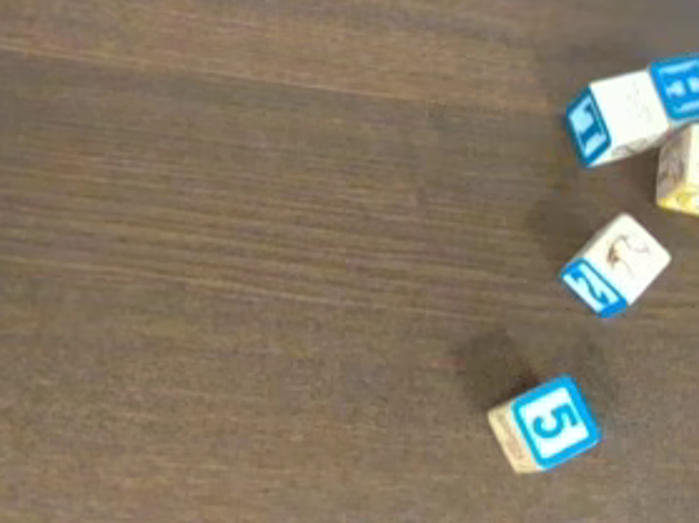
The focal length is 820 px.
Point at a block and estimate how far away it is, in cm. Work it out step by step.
Pixel: (610, 274)
Endpoints: (583, 299), (648, 234)
Size in the image = sqrt((648 - 583)**2 + (299 - 234)**2) = 92 px
Actual size ~ 4.0 cm
Depth = focal length * actual size / size in the image = 820 * 4.0 / 92 = 35.7 cm
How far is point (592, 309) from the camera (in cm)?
38.0
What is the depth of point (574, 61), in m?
0.41
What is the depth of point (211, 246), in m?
0.36
